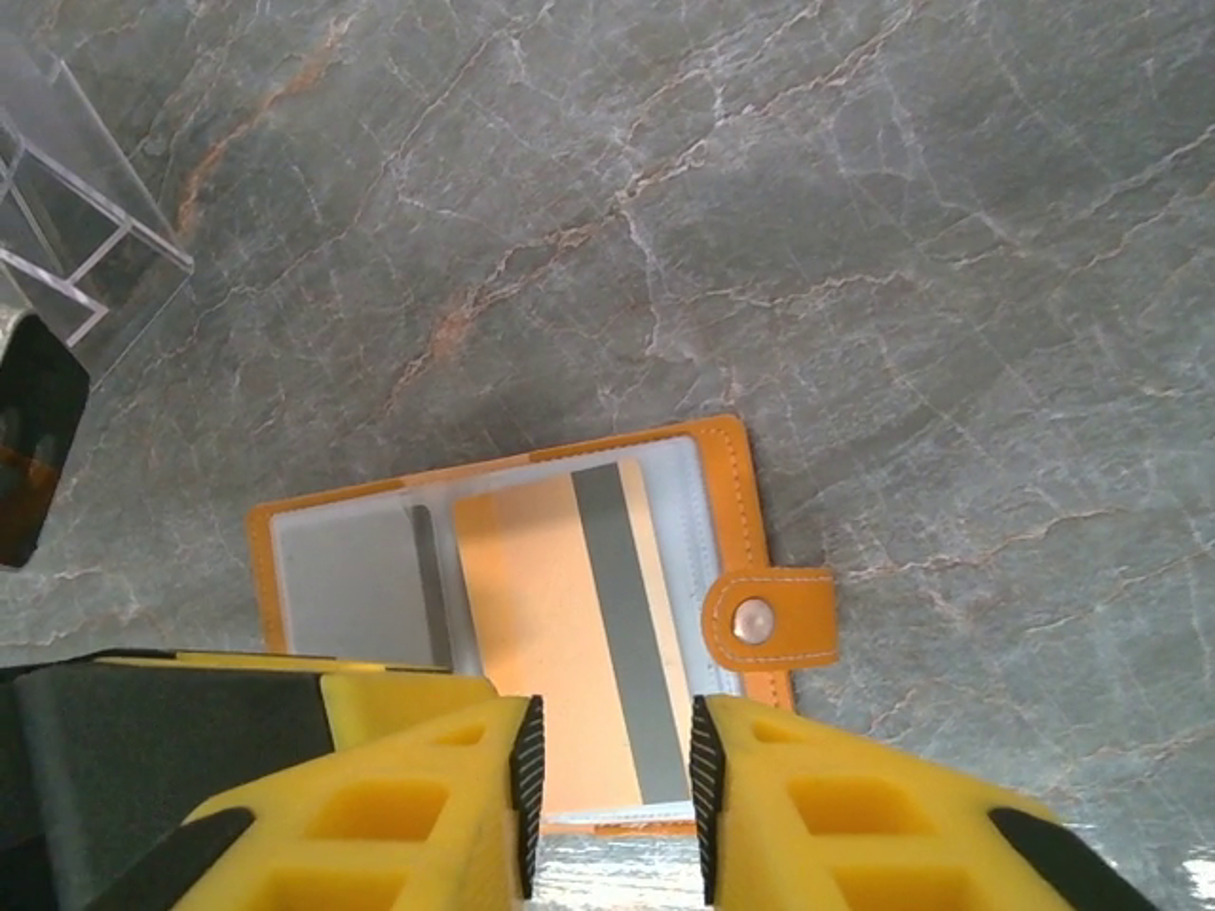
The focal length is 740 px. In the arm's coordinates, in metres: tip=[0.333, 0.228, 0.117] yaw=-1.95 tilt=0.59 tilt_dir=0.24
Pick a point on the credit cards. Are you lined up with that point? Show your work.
Credit cards: at (570, 570)
Going straight down, the gripper lands at: (744, 609)
Gap right in the image ≈ -0.048 m
Gap up in the image ≈ 0.006 m
Image right, in the arm's axes = (cos(yaw), sin(yaw)) = (cos(-1.95), sin(-1.95)) = (-0.370, -0.929)
Image up, in the arm's axes = (-sin(yaw), cos(yaw)) = (0.929, -0.370)
Move = gap right * image right + gap up * image up = -0.048 * (-0.370, -0.929) + 0.006 * (0.929, -0.370) = (0.023, 0.042) m
New position = tip + move = (0.333, 0.228) + (0.023, 0.042) = (0.356, 0.270) m
Length of the move = sqrt(0.023^2 + 0.042^2) = 0.048 m
Lined up (within 0.02 m)? 0.048 >= 0.02, so no
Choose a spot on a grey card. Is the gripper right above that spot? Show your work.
Grey card: at (352, 579)
Going straight down, the gripper lands at: (744, 609)
Gap right in the image ≈ -0.117 m
Gap up in the image ≈ 0.000 m
Image right, in the arm's axes = (cos(yaw), sin(yaw)) = (cos(-1.95), sin(-1.95)) = (-0.370, -0.929)
Image up, in the arm's axes = (-sin(yaw), cos(yaw)) = (0.929, -0.370)
Move = gap right * image right + gap up * image up = -0.117 * (-0.370, -0.929) + 0.000 * (0.929, -0.370) = (0.043, 0.109) m
New position = tip + move = (0.333, 0.228) + (0.043, 0.109) = (0.376, 0.337) m
Length of the move = sqrt(0.043^2 + 0.109^2) = 0.117 m
Lined up (within 0.02 m)? 0.117 >= 0.02, so no
